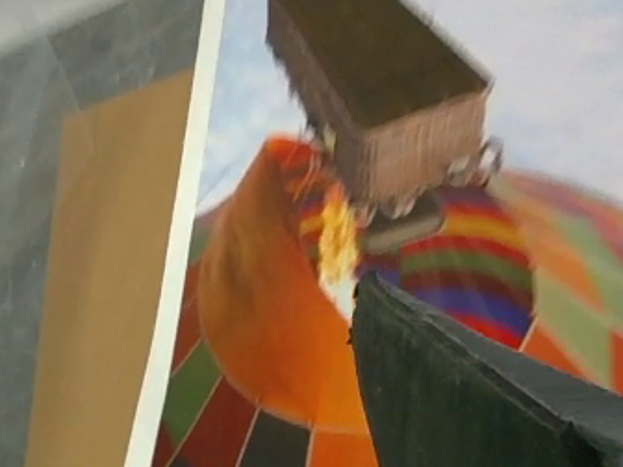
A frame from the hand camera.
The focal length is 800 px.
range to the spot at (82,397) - 48.7 centimeters
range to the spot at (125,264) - 51.4 centimeters
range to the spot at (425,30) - 48.9 centimeters
